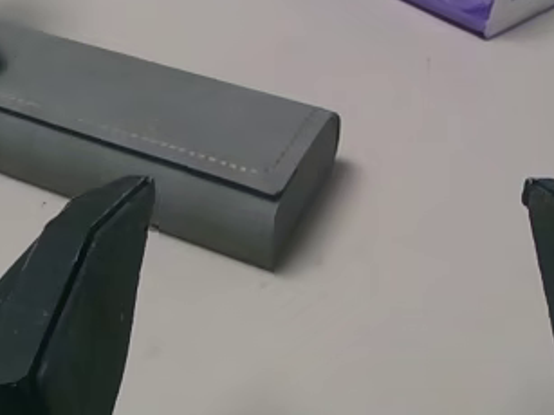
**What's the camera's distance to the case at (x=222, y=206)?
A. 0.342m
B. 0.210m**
B

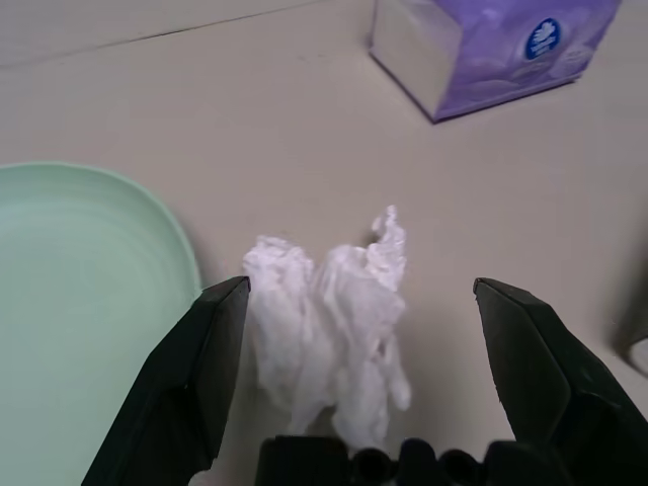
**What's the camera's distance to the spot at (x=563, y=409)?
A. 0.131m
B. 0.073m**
B

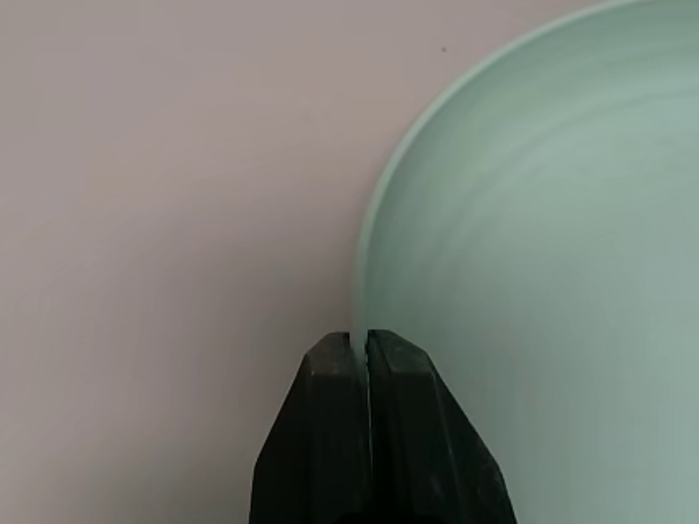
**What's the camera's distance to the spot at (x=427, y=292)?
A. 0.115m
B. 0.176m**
B

